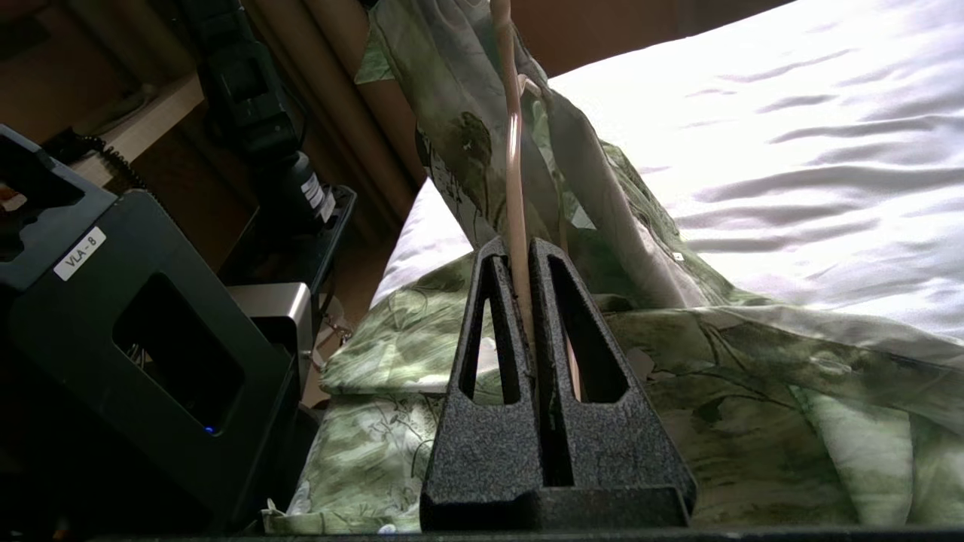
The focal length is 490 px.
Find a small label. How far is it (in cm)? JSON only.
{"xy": [75, 258], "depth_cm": 28.9}
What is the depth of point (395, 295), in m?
0.502
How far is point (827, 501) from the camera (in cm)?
23.1
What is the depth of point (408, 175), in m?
1.540
